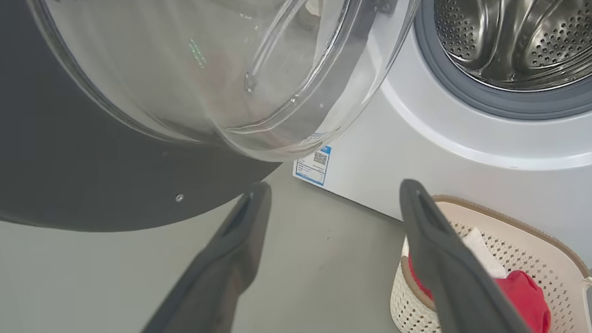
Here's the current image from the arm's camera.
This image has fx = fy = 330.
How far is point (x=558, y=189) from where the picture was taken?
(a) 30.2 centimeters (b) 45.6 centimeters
b
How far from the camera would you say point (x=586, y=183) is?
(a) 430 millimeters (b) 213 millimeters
a
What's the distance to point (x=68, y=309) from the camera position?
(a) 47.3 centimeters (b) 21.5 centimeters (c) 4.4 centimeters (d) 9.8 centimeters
a
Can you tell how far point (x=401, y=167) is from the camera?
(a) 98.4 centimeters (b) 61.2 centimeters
b
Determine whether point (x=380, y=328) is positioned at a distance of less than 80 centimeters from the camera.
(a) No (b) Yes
b
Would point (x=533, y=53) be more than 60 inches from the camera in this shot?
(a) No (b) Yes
a
